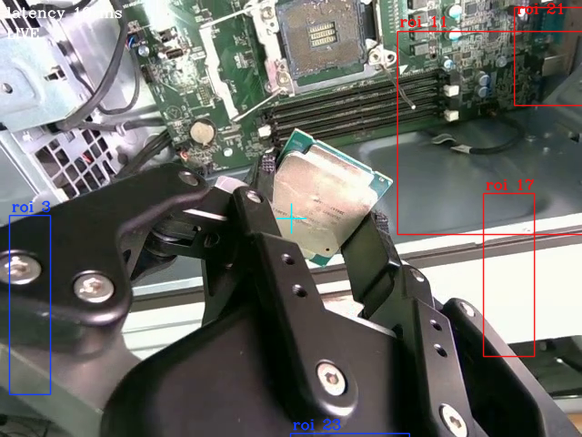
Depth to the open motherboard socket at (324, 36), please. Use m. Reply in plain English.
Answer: Close to 0.262 m.
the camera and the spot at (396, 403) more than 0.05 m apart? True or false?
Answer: True.
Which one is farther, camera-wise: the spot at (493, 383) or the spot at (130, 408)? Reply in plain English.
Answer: The spot at (493, 383) is further away.
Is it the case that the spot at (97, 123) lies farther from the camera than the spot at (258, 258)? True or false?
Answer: True.
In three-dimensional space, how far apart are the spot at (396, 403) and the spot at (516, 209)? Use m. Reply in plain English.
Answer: Somewhere around 0.181 m.
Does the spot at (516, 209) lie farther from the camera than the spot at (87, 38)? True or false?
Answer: False.
